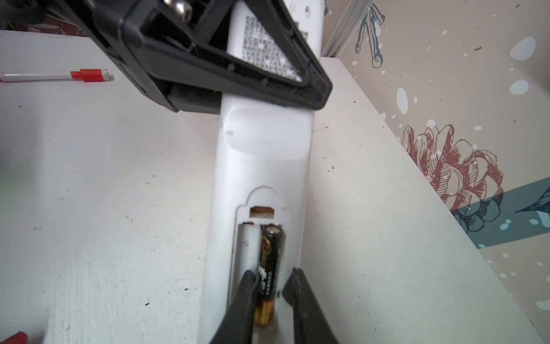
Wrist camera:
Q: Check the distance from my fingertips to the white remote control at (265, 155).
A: About 57 mm.
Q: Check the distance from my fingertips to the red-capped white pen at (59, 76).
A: About 384 mm.
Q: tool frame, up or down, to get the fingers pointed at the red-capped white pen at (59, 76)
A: Up.
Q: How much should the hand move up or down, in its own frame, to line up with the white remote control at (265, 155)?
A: Up 50 mm.
